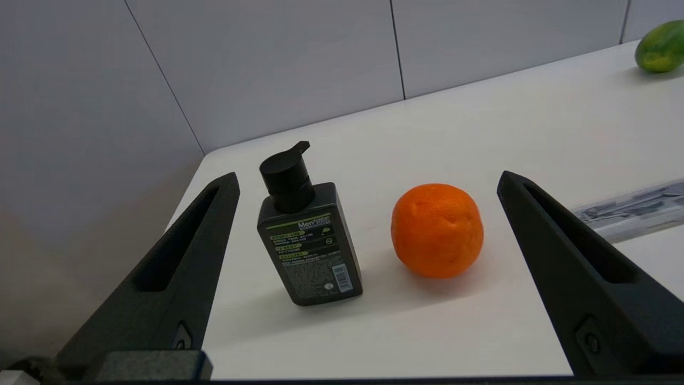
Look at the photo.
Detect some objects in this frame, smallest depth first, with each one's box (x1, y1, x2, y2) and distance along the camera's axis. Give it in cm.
- black bottle: [258, 141, 362, 306], 25.6 cm
- orange fruit: [391, 183, 484, 278], 26.2 cm
- clear plastic package: [572, 179, 684, 243], 29.2 cm
- green fruit: [635, 20, 684, 73], 47.6 cm

